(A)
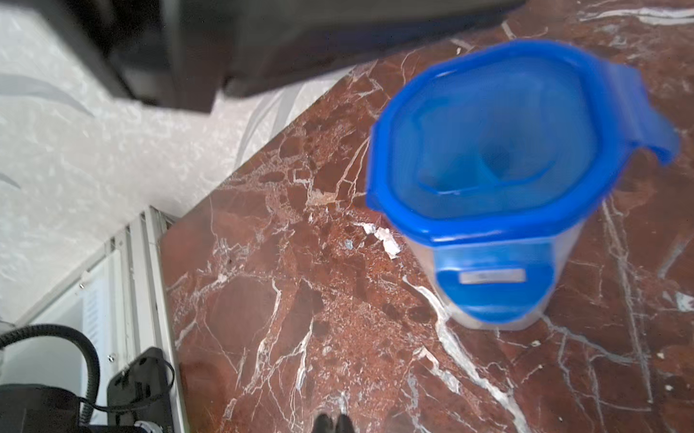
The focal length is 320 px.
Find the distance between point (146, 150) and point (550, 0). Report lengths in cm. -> 48.9
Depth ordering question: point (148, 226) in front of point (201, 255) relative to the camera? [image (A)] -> no
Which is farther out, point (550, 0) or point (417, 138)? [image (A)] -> point (550, 0)
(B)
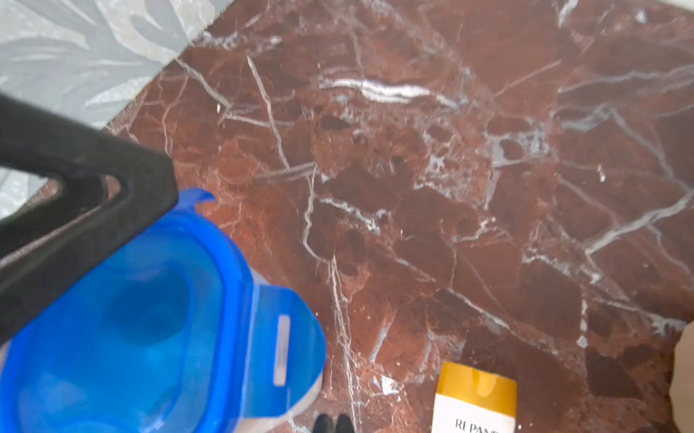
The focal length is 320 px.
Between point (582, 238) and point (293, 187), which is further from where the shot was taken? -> point (293, 187)
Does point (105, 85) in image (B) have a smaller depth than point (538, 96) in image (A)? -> no
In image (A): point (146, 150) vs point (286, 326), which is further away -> point (146, 150)
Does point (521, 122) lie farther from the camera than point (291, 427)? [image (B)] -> yes
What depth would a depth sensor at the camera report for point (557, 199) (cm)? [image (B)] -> 24.0
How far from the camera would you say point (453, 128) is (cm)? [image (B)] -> 27.6
